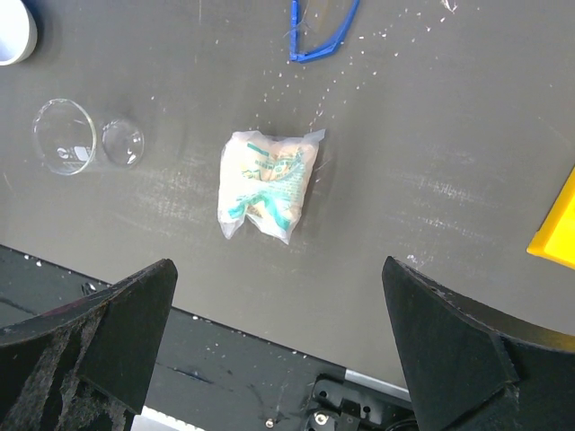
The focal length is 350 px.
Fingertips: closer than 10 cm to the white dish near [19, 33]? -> No.
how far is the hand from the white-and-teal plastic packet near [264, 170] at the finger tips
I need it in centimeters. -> 15 cm.
